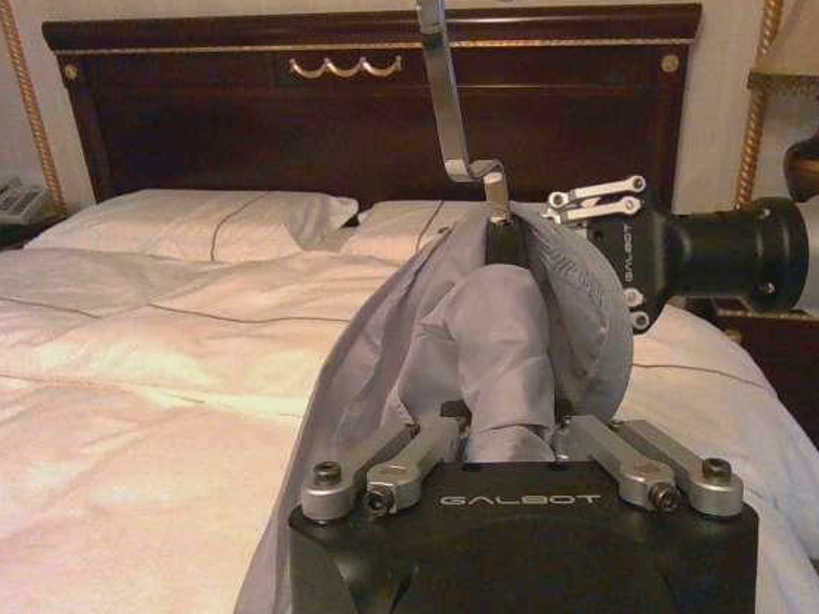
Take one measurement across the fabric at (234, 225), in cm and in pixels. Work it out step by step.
Physical span ≈ 76.9 cm
Opposite edges: (63, 222), (336, 228)
Span in pixels = √((336 - 63)² + (228 - 222)²) = 273 px
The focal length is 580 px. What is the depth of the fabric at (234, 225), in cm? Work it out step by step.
Distance = focal length × physical span / span in pixels = 580 × 76.9 / 273 = 163.4 cm
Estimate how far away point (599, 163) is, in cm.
169.2
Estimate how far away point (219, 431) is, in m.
0.803
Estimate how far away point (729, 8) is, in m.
1.536
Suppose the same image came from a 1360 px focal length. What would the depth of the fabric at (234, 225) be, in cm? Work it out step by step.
Distance = focal length × physical span / span in pixels = 1360 × 76.9 / 273 = 383.1 cm
